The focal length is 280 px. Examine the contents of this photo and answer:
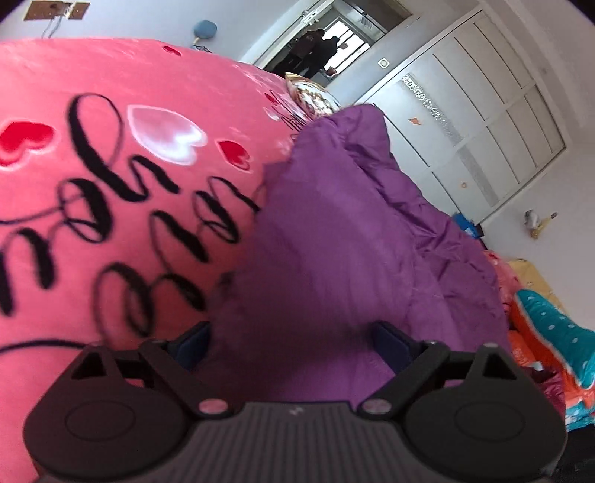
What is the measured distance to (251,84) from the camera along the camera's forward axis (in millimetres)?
522

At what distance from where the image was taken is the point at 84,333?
95mm

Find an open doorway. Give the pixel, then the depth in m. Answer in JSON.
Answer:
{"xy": [320, 41], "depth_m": 2.455}

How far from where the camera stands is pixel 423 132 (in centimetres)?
187.9

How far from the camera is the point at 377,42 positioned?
1895 millimetres

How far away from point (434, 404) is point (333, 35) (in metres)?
3.717

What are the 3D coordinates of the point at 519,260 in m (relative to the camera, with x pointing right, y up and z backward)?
(1.565, 0.016, -1.494)

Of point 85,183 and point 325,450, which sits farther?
point 85,183

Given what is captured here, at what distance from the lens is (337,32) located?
248.1 cm

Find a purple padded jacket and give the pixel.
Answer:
(335, 230)

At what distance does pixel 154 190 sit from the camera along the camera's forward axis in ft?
0.575

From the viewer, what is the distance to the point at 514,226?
5.884ft

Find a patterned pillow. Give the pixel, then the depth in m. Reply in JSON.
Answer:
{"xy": [314, 99], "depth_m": 0.745}

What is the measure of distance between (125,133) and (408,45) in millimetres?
2650

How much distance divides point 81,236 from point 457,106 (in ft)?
8.019

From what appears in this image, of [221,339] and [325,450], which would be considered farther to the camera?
[221,339]

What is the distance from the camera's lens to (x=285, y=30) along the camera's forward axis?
1.834 meters

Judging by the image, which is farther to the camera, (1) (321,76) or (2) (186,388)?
(1) (321,76)

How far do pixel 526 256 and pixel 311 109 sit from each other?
187.1 centimetres

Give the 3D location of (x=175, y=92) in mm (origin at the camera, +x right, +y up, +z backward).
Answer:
(-147, 207, -269)
